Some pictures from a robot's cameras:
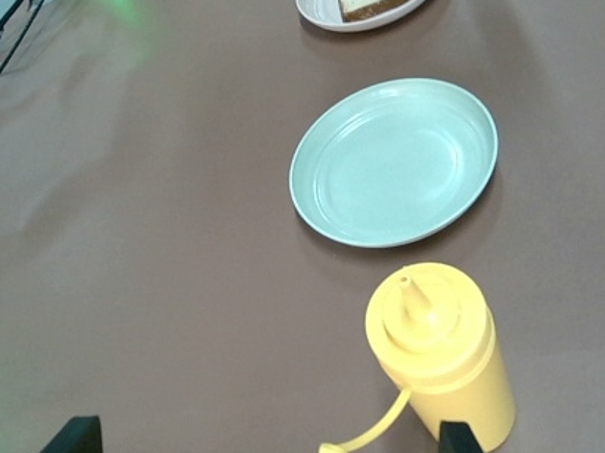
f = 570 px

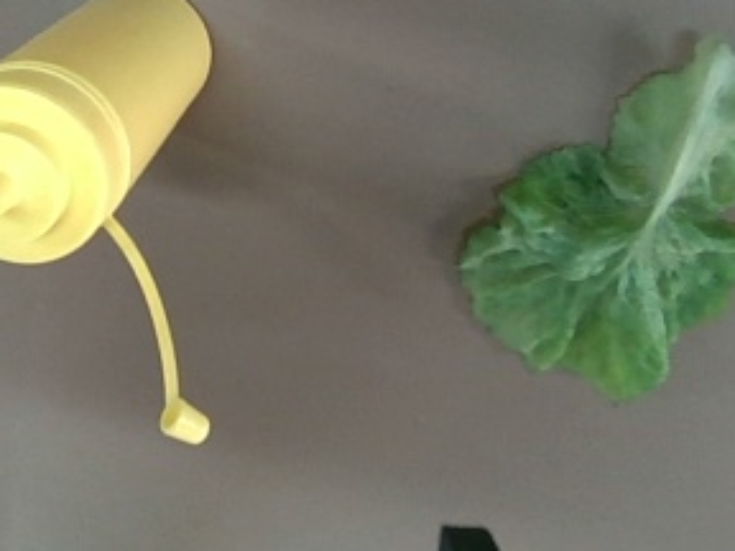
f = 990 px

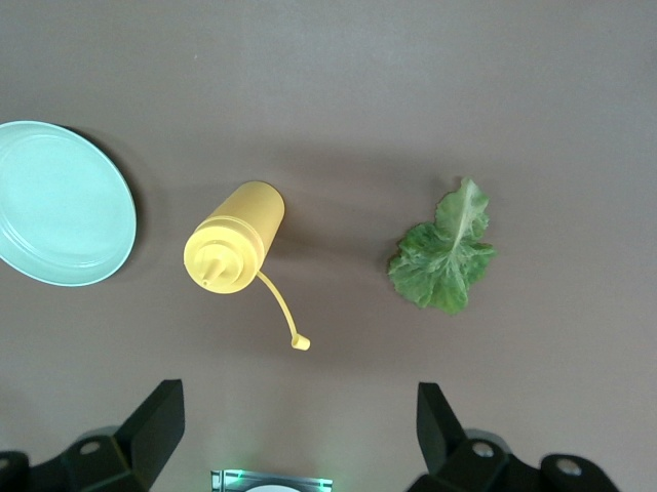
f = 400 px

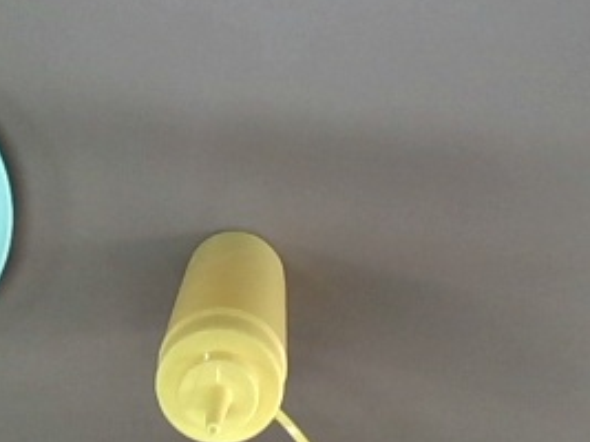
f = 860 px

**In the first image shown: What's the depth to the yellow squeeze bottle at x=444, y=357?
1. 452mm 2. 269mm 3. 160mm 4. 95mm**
2. 269mm

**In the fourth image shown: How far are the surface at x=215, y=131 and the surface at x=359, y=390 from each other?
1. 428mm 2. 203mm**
2. 203mm

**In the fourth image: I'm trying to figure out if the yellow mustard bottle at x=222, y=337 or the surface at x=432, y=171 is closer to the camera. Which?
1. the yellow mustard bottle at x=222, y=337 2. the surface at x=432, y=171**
1. the yellow mustard bottle at x=222, y=337

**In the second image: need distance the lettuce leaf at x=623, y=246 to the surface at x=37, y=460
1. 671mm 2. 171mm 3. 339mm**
3. 339mm

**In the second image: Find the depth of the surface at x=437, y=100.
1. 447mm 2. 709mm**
1. 447mm

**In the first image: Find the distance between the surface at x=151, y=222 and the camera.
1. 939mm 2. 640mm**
2. 640mm

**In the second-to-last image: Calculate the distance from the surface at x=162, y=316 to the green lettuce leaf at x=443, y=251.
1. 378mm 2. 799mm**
1. 378mm

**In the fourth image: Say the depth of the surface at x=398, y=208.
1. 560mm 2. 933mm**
1. 560mm

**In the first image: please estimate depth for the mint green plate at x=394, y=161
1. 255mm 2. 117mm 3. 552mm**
3. 552mm

